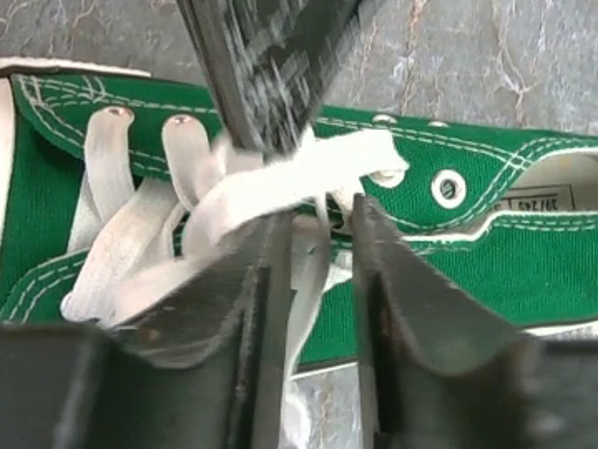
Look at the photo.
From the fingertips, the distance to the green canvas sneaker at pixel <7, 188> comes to 7.5 cm.
